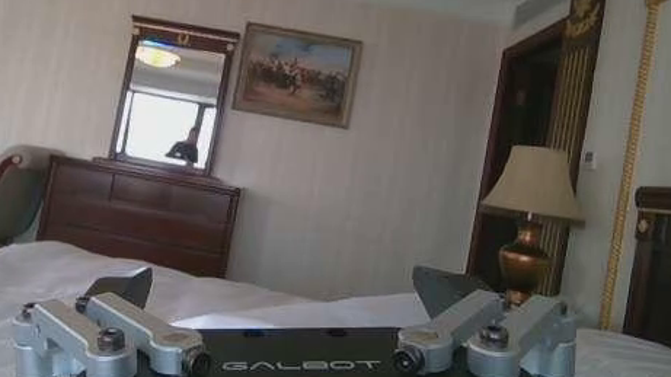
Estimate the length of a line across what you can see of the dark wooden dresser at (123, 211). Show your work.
Real span: about 108.8 cm
Edges: (46, 197), (232, 232)
Span in pixels = sqrt((232 - 46)^2 + (232 - 197)^2) = 189 px
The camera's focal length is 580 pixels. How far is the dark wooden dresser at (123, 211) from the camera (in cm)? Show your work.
Distance from the camera = focal length * real span / span in pixels = 580 * 108.8 / 189 = 333.9 cm
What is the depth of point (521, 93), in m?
3.528
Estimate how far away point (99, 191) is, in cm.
328.8
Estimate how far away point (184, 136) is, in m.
3.714
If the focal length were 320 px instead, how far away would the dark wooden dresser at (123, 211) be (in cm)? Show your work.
Distance from the camera = focal length * real span / span in pixels = 320 * 108.8 / 189 = 184.2 cm
